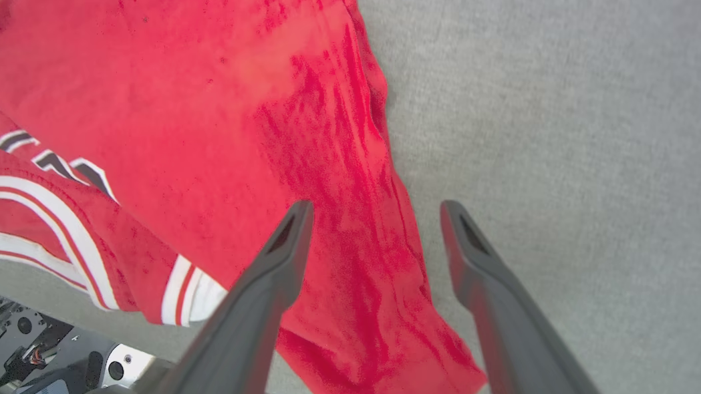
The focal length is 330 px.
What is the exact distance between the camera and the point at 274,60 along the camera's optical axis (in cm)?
17.6

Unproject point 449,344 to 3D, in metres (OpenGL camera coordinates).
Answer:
(0.058, -0.086, -0.188)

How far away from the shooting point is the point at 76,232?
211 millimetres

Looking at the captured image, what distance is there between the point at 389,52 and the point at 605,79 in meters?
0.124

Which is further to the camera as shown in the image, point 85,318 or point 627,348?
point 85,318

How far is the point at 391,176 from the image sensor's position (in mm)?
183

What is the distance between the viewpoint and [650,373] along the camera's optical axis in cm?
18.3

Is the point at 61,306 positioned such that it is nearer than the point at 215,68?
No

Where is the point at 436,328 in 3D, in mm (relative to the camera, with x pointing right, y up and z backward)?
(50, -76, -188)

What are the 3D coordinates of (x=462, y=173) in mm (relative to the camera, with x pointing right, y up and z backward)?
(64, 14, -184)

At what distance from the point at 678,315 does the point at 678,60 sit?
0.497ft

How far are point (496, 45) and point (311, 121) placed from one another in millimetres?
113

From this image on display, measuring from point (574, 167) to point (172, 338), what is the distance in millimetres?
280

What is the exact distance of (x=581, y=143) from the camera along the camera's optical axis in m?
0.175

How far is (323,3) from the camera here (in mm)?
177

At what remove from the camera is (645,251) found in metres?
0.177

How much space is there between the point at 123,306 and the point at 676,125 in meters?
0.353

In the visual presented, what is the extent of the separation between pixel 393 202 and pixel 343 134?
47 mm

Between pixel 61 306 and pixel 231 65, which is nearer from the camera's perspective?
pixel 231 65

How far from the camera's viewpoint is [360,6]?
18.3 centimetres

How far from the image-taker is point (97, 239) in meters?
0.210
